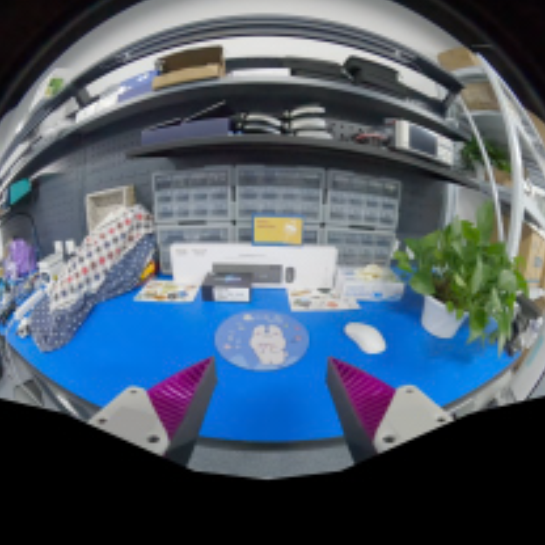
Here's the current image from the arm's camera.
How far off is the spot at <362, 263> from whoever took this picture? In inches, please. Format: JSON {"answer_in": 30.8}
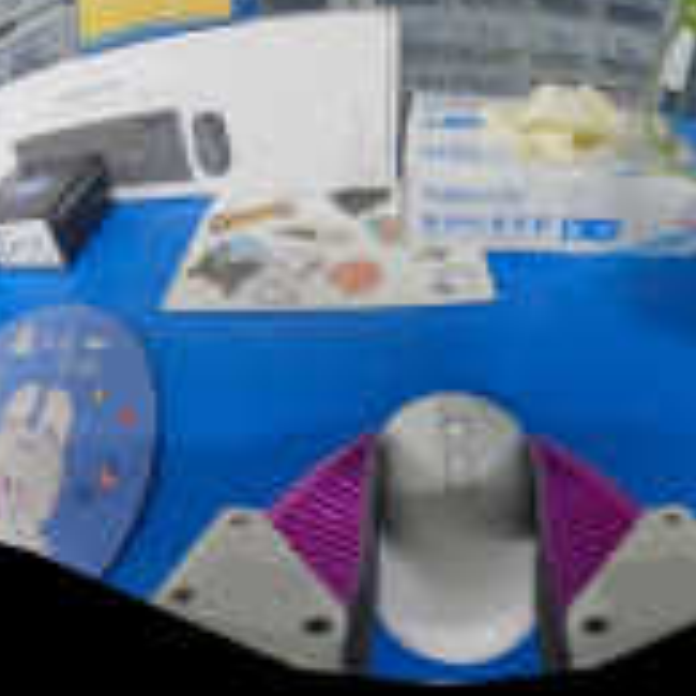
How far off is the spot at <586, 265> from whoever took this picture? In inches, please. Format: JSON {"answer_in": 10.8}
